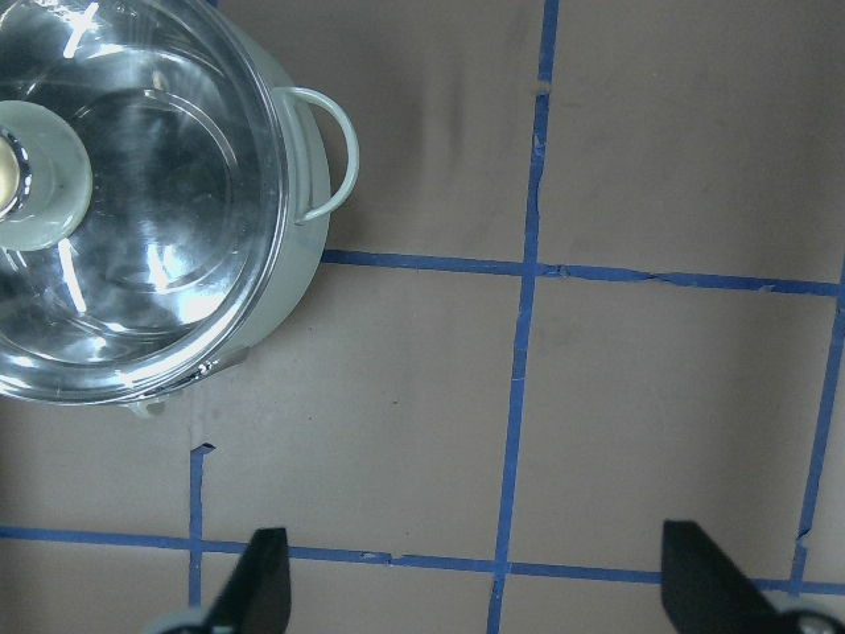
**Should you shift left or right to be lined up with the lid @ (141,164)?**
left

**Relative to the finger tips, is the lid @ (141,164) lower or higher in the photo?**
higher

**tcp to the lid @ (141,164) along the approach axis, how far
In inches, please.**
7.3 inches

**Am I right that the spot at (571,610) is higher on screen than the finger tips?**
no

